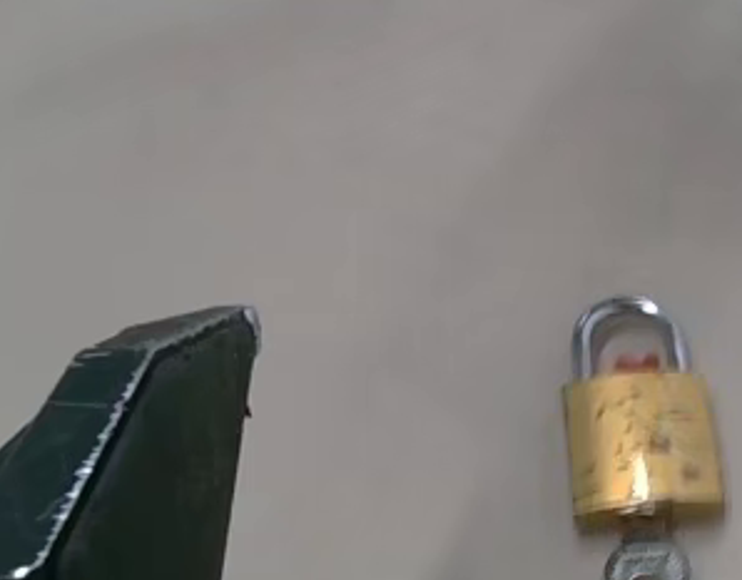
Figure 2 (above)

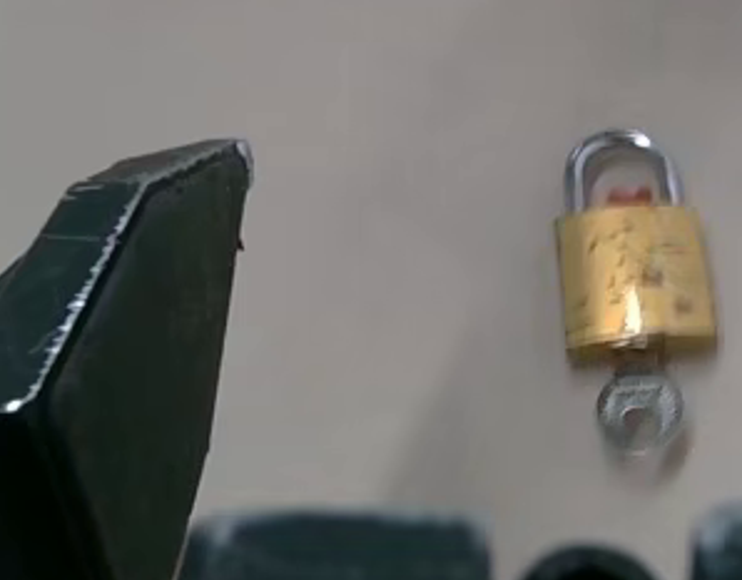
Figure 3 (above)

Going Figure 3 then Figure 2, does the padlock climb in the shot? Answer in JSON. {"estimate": "no"}
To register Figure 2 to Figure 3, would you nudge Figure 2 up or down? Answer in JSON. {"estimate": "up"}
